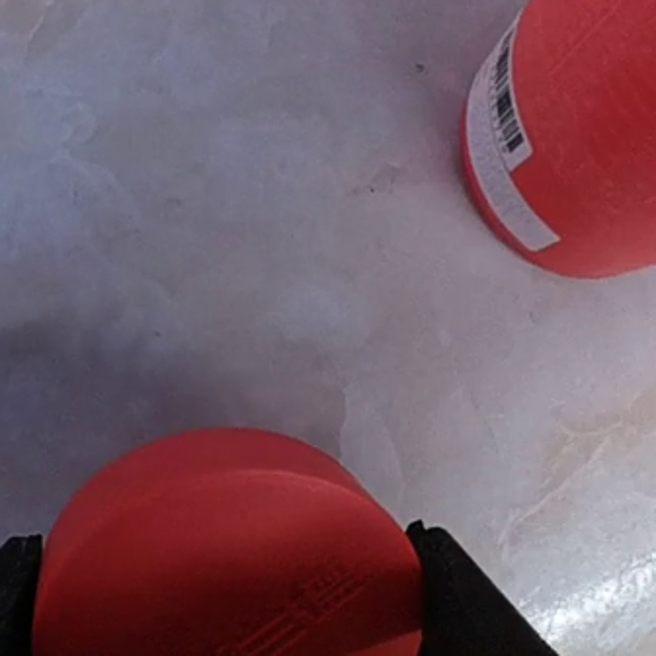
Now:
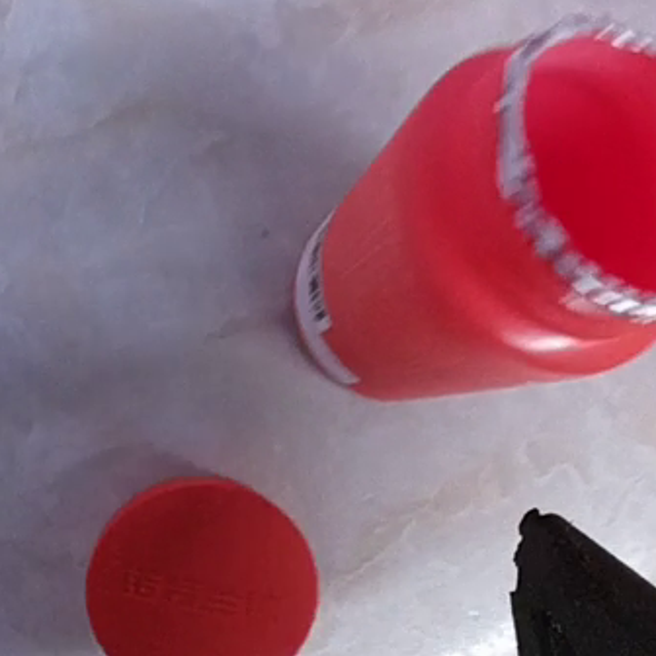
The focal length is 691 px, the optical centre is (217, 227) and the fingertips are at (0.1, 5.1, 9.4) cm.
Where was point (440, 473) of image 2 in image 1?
[637, 377]
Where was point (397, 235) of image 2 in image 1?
out of view
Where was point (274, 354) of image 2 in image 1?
[439, 213]
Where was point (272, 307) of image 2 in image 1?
[435, 154]
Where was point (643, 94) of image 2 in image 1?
out of view
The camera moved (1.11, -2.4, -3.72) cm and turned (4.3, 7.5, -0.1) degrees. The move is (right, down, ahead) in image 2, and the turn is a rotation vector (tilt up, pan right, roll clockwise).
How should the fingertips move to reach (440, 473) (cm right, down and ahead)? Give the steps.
Match in image 1: (637, 377)
Lens distortion: too large to triangulate
Depth ≈ 16.3 cm
Right of the camera ≈ 5.7 cm
Down from the camera ≈ 6.3 cm
Offset = (right, down, depth) - fingertips = (5.7, 6.3, 16.3) - (0.1, 5.1, 9.4) = (5.6, 1.2, 6.9) cm
If I closed now, would that point be between the fingertips? no
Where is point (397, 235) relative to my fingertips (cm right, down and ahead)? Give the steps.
Match in image 1: out of view, so can't triangulate
Depth ≈ 9.7 cm
Right of the camera = (x - centre x) * depth / focal length = (397 - 217) * 9.7 / 691 = 2.5 cm
Down from the camera = (y - centre y) * depth / focal length = (235 - 227) * 9.7 / 691 = 0.1 cm
Offset = (right, down, depth) - fingertips = (2.5, 0.1, 9.7) - (0.1, 5.1, 9.4) = (2.4, -5.0, 0.3) cm
If I closed now, would that point be between the fingertips? no
